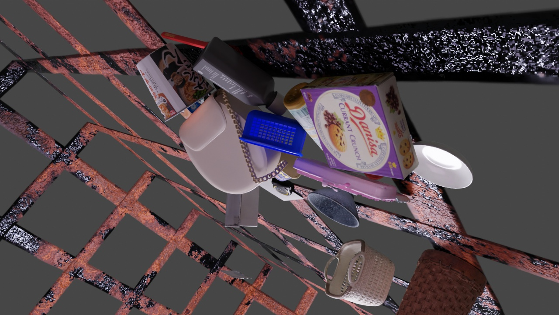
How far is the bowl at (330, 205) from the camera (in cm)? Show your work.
Endpoints: (308, 194), (359, 220)
Physical size ≈ 13.5 cm
Size in pixels = √((359 − 308)² + (220 − 194)²) = 57 px
Focal length ≈ 400 px
Depth = focal length × physical size ÷ size in pixels = 400 × 13.5 ÷ 57 = 94.7 cm
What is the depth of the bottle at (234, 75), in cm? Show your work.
Endpoints: (201, 51), (286, 110)
Physical size ≈ 18.0 cm
Size in pixels = √((286 − 201)² + (110 − 51)²) = 103 px
Depth = focal length × physical size ÷ size in pixels = 400 × 18.0 ÷ 103 = 69.9 cm
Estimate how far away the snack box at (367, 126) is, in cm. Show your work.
Endpoints: (301, 89), (417, 165)
Physical size ≈ 20.1 cm
Size in pixels = √((417 − 301)² + (165 − 89)²) = 139 px
Depth = focal length × physical size ÷ size in pixels = 400 × 20.1 ÷ 139 = 57.8 cm
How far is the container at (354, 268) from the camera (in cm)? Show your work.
Endpoints: (323, 272), (394, 272)
Physical size ≈ 21.6 cm
Size in pixels = 394 − 323 = 71 px
Depth = focal length × physical size ÷ size in pixels = 400 × 21.6 ÷ 71 = 121.7 cm
